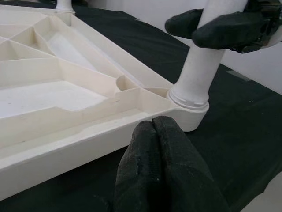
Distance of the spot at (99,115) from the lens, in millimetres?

The estimated depth of the spot at (99,115) from the camera is 203 mm.

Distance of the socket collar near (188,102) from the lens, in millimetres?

The estimated depth of the socket collar near (188,102) from the camera is 219 mm.

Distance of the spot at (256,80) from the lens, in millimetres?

The estimated depth of the spot at (256,80) from the camera is 497 mm.

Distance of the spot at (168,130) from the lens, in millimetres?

The estimated depth of the spot at (168,130) from the camera is 78 mm.

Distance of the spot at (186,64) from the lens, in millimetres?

The estimated depth of the spot at (186,64) from the camera is 213 mm.

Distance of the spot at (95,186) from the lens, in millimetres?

The estimated depth of the spot at (95,186) from the camera is 157 mm.

